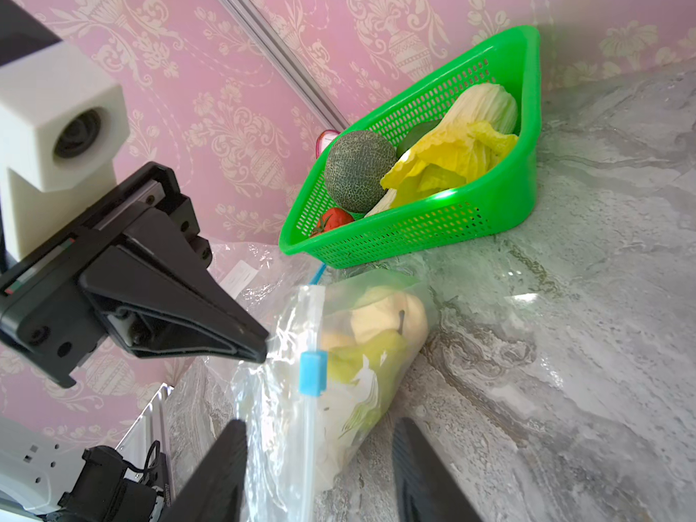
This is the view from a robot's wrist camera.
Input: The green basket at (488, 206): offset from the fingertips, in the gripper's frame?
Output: right: 165 mm; down: 33 mm; forward: 256 mm
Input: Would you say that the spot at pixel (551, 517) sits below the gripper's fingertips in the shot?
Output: yep
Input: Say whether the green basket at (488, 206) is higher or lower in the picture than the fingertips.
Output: higher
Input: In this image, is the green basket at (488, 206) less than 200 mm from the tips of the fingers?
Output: nope
